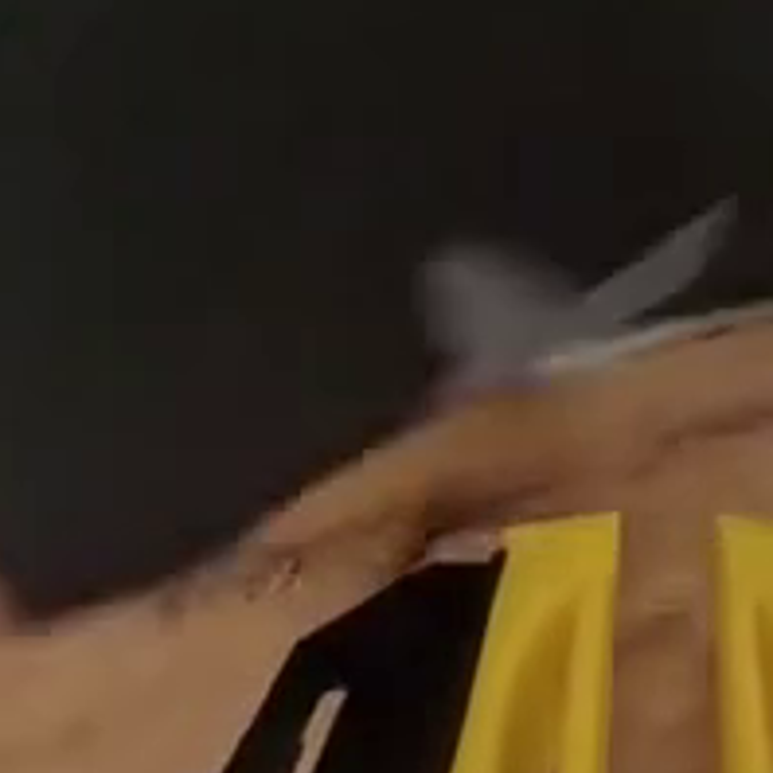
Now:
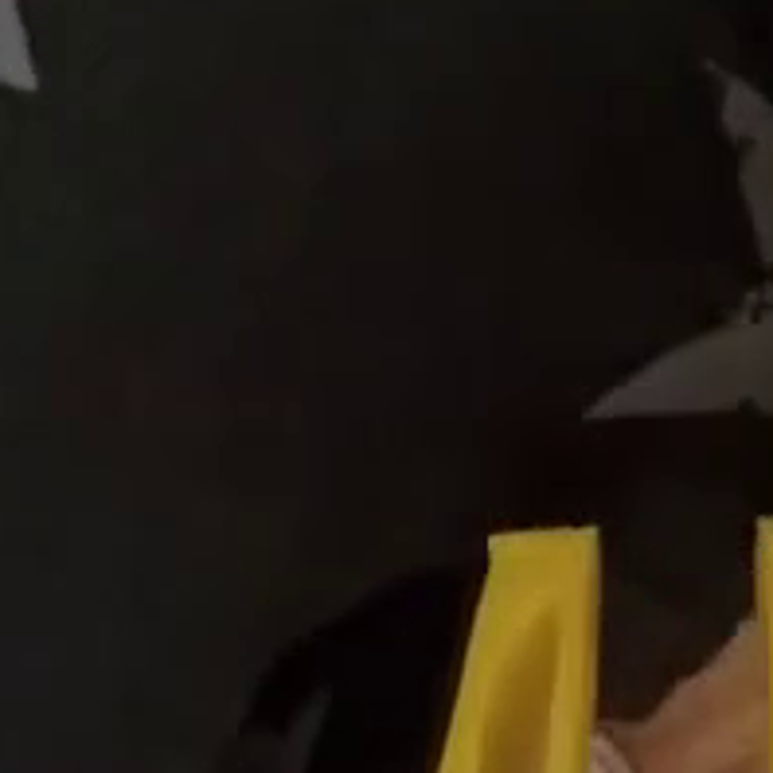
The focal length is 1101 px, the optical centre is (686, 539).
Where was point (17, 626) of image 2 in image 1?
[634, 6]
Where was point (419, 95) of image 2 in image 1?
out of view
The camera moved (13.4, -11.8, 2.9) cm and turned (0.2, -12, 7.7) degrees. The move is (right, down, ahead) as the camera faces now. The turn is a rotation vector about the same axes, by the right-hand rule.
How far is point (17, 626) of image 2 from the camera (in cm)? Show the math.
Same point in image 1: (634, 6)
Lens distortion: too large to triangulate
Depth ≈ 17.0 cm
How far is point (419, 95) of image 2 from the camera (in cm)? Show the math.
Same point in image 1: out of view, so can't triangulate
Depth ≈ 17.5 cm
